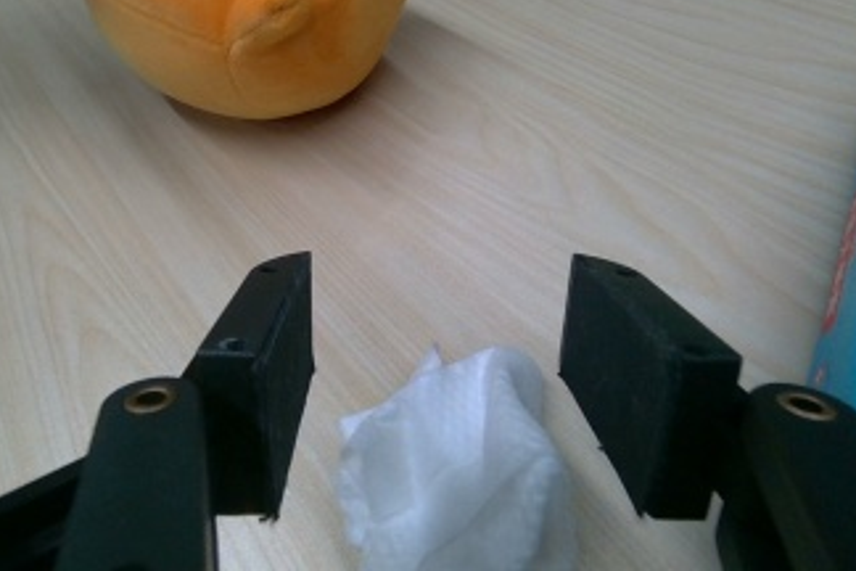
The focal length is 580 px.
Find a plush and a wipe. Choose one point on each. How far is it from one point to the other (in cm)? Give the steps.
Plush: pixel (247, 17), depth ≈ 19.9 cm
Wipe: pixel (458, 463), depth ≈ 13.8 cm
Gap in the image plane ≈ 14.8 cm
Depth gap = 19.9 - 13.8 = 6.1 cm
Distance = √(gap in the image plane² + depth gap²) = √(14.8² + 6.1²) = 16.0 cm
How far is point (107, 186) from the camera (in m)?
0.26
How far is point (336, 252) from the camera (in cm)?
21.7
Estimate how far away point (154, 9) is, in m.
0.21
